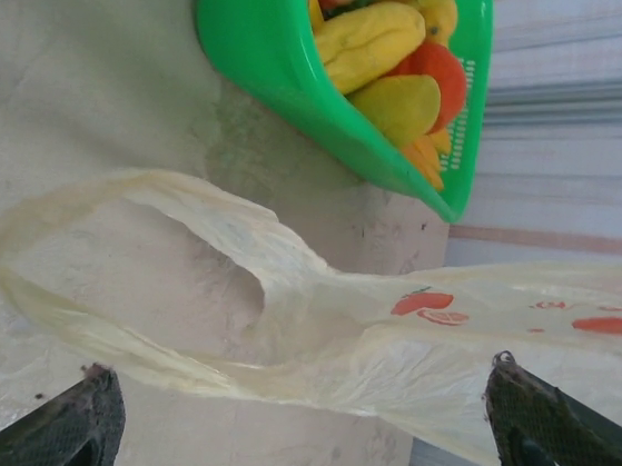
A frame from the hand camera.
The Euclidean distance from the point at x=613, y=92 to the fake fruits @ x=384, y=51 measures 67.6 cm.
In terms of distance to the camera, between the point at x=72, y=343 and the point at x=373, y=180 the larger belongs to the point at x=373, y=180.
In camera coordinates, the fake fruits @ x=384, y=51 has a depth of 28.7 cm.
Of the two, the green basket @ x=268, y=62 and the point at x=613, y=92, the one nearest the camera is the green basket @ x=268, y=62.
